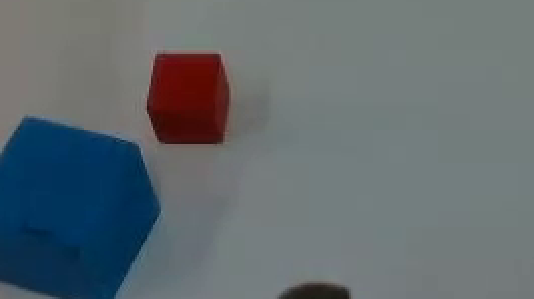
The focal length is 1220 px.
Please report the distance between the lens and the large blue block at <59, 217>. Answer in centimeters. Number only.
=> 46.5
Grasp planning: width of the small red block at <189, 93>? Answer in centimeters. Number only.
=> 3.5
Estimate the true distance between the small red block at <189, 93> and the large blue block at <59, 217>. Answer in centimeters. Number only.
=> 8.8
